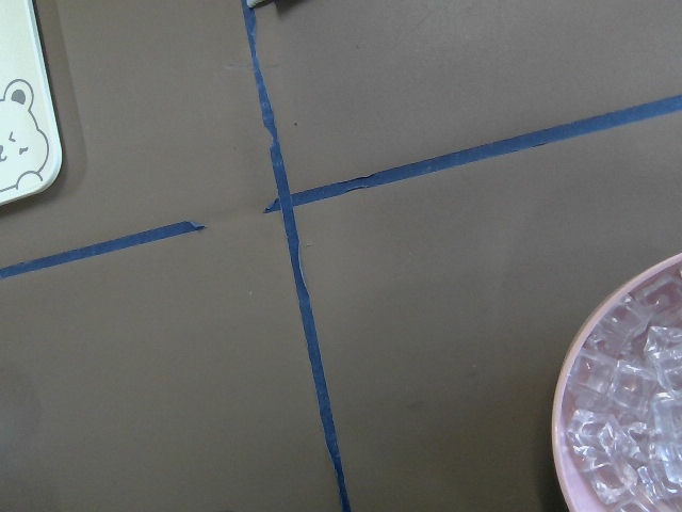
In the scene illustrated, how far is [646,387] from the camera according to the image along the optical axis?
0.931 ft

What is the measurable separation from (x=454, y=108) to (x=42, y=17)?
383 millimetres

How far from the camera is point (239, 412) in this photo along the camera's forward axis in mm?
404

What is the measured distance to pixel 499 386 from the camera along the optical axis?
0.351 m

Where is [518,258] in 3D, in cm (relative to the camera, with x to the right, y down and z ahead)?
(12.4, 0.3, 34.7)

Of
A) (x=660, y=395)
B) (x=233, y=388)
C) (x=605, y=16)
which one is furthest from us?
(x=233, y=388)

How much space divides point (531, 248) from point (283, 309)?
191mm

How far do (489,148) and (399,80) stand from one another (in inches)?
3.31

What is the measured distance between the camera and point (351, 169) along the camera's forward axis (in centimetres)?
37.6

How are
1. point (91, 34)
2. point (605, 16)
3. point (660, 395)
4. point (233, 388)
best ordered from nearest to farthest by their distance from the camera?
point (660, 395), point (605, 16), point (233, 388), point (91, 34)

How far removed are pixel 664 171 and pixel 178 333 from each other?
0.382 meters

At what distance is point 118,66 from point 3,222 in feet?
0.609

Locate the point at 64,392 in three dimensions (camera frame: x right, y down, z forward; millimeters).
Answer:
(-253, 125, 448)

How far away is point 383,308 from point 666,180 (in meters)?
0.209

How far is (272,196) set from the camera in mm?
393

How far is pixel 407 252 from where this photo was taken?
14.43 inches

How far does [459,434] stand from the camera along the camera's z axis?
14.14 inches

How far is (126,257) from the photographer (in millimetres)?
429

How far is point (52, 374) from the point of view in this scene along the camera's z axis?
1.480 ft

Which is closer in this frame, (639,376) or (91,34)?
(639,376)

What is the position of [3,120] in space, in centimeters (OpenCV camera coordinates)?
(-31.6, -12.5, 45.7)

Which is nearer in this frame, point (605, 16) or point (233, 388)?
point (605, 16)

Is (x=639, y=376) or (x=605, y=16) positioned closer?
(x=639, y=376)
